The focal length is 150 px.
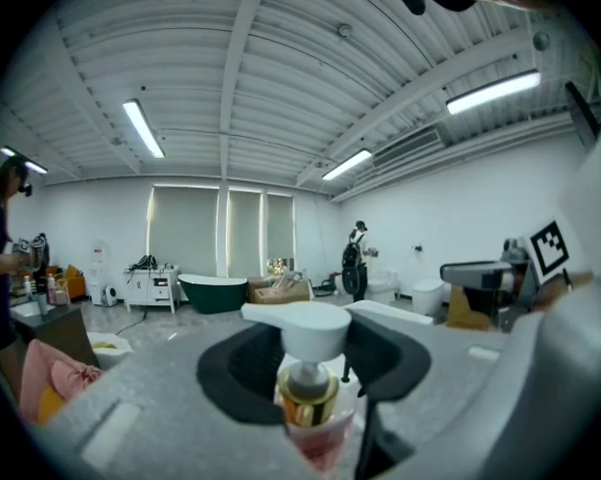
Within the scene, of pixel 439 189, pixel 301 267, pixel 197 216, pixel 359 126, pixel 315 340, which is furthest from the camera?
pixel 301 267

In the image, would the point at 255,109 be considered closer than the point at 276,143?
Yes

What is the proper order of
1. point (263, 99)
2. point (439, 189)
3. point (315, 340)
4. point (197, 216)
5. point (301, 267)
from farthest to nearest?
point (301, 267)
point (197, 216)
point (439, 189)
point (263, 99)
point (315, 340)

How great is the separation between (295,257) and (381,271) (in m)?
2.220

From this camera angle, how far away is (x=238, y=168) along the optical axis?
10.866 ft

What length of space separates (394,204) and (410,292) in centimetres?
213.7

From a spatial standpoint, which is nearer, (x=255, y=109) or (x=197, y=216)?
(x=255, y=109)

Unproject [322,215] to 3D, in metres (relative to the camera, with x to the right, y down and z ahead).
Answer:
(0.685, -0.764, 4.510)

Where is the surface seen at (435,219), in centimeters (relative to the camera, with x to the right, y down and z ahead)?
(274.1, -41.0, 239.6)

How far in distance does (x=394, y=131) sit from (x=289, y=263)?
373.4 centimetres

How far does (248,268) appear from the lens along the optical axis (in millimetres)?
3491

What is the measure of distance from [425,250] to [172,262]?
544.7 cm

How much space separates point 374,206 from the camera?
373.2cm

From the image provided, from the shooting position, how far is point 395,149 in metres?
2.356

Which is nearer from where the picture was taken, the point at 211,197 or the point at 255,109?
the point at 255,109

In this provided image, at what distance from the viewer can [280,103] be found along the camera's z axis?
5.446 feet

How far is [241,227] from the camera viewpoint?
3487 mm

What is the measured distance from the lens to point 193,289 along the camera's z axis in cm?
238.1

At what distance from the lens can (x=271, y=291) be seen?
2287 millimetres

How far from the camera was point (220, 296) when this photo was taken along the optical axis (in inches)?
98.09

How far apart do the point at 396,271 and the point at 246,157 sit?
4338mm

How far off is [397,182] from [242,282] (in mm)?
4062

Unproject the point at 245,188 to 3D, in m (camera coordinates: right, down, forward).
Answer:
(-1.402, -1.301, 3.565)
